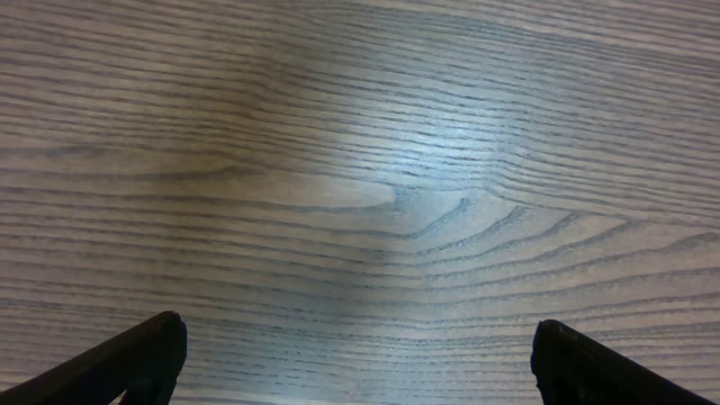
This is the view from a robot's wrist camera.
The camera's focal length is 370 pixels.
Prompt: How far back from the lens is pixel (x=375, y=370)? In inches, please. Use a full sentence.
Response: From the lens, pixel (x=375, y=370) is about 7.9 in away.

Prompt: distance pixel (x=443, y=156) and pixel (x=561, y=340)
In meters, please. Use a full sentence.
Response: Measured in 3D, the distance from pixel (x=443, y=156) to pixel (x=561, y=340) is 0.120 m.

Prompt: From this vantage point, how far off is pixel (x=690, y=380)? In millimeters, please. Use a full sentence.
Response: The depth of pixel (x=690, y=380) is 214 mm.

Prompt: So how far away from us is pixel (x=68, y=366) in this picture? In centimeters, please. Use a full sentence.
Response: The depth of pixel (x=68, y=366) is 6.4 cm.

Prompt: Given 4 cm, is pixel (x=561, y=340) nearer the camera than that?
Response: No

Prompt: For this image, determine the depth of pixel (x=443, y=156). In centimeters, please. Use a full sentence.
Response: The camera sees pixel (x=443, y=156) at a depth of 19.0 cm.

